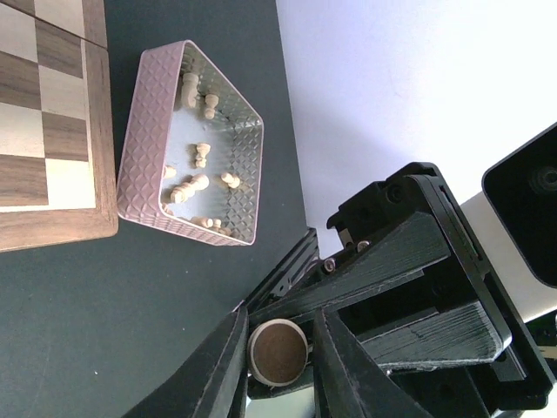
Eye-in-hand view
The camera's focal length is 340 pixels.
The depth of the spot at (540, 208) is 10.4 centimetres.
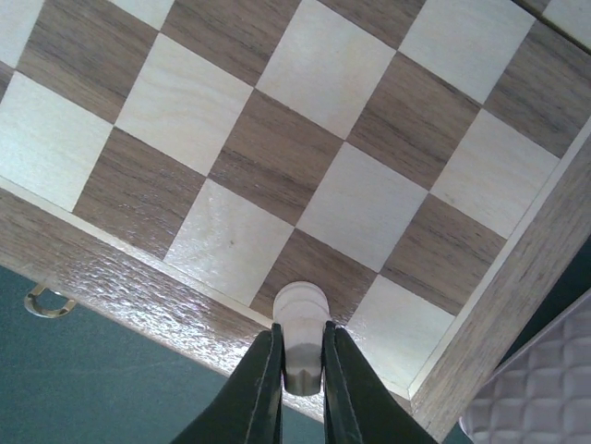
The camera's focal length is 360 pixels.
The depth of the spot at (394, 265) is 11.4 centimetres.
